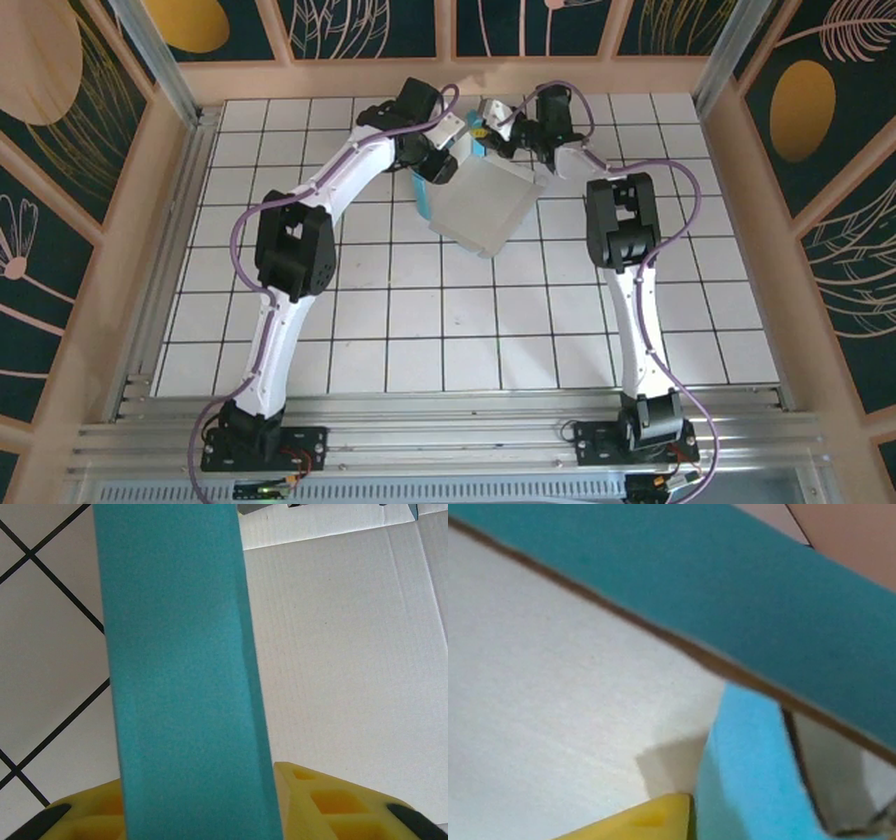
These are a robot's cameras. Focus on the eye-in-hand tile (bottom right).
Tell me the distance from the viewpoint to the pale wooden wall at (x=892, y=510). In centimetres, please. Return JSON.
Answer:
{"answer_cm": 25.1}
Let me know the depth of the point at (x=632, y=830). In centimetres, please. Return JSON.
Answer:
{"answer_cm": 7.7}
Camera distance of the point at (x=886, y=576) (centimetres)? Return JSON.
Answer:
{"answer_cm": 25.8}
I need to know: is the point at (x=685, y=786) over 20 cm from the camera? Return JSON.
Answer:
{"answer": false}
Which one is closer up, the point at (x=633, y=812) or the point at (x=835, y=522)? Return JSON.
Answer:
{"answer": "point at (x=633, y=812)"}
